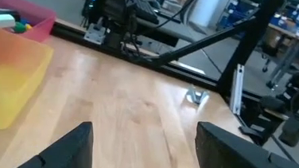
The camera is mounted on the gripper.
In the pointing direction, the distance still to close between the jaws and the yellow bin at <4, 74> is 34.1 cm.
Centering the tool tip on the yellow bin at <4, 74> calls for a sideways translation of 21.5 cm left.
